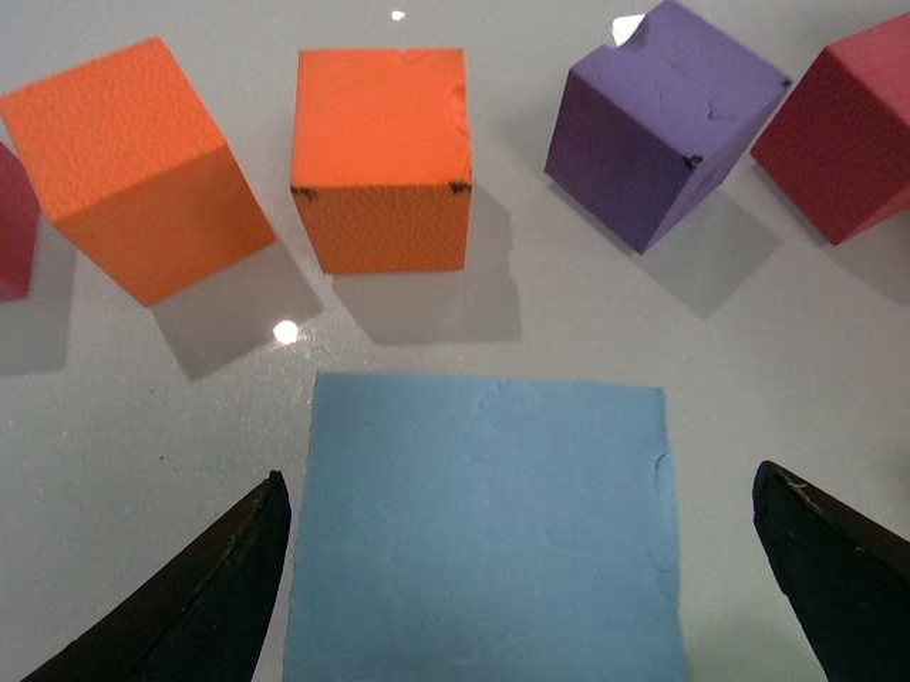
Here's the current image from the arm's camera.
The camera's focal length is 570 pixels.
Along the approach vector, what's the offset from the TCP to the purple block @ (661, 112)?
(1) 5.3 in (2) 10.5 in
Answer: 1
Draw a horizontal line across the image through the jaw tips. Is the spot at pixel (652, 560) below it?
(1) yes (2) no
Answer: 1
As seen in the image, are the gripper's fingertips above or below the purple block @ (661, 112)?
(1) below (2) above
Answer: 1
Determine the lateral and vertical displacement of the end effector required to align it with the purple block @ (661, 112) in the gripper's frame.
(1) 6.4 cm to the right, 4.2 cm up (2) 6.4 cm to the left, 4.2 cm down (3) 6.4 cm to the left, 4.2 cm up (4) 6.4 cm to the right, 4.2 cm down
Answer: 1
